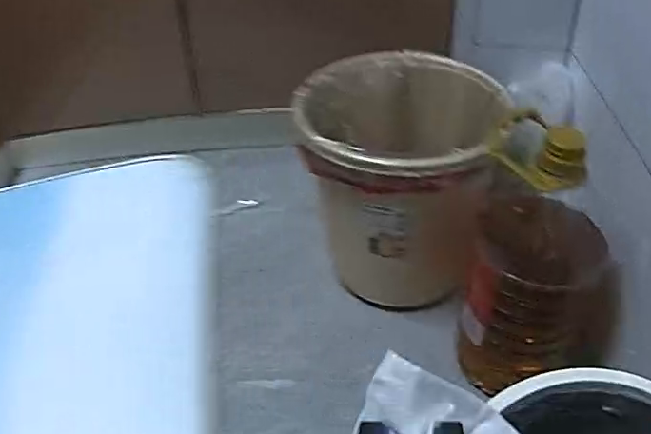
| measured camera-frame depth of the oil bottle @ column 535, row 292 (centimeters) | 59 |
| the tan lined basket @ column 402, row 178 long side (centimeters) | 35 |
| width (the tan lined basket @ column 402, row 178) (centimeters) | 22 |
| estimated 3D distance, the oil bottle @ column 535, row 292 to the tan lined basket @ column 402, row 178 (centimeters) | 18 |
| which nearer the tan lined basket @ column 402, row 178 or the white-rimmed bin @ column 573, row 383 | white-rimmed bin |
